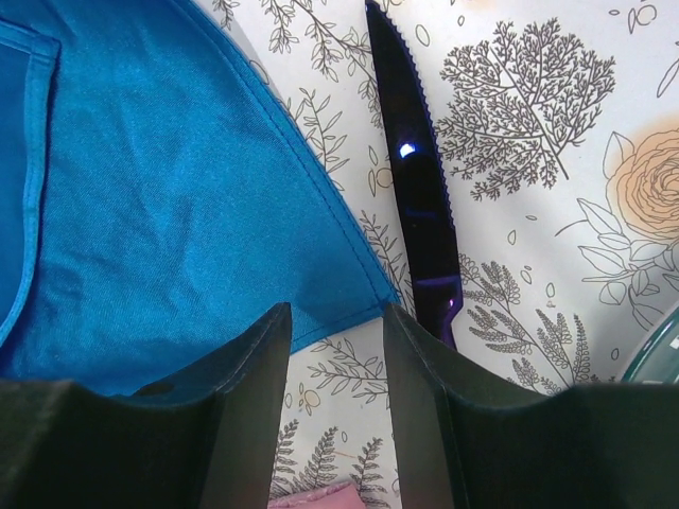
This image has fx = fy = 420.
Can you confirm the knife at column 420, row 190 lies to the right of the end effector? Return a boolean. true
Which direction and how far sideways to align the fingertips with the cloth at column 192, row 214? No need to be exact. left by 6 centimeters
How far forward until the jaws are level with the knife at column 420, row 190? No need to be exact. about 4 centimeters
